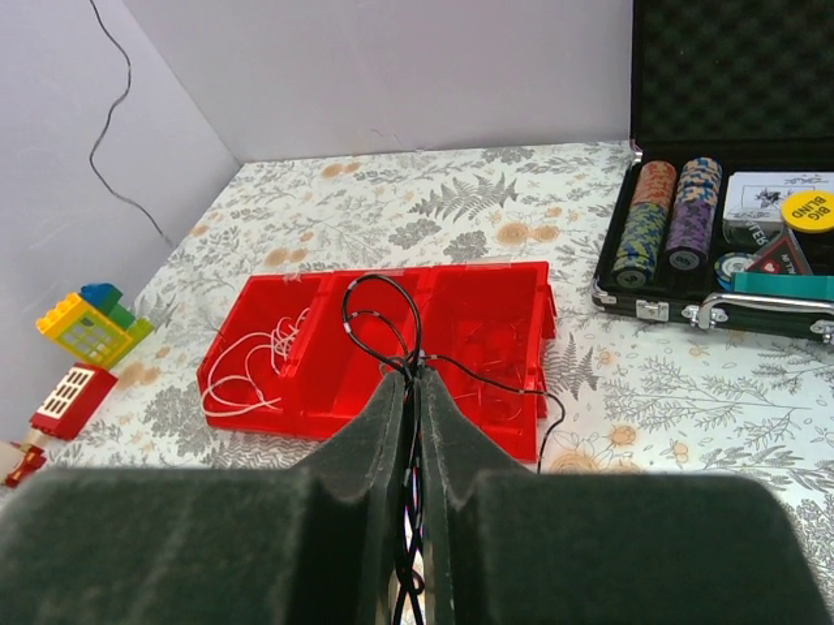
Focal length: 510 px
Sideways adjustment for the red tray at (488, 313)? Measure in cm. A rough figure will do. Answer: 7 cm right
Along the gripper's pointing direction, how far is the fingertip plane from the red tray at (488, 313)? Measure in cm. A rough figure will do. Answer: About 27 cm
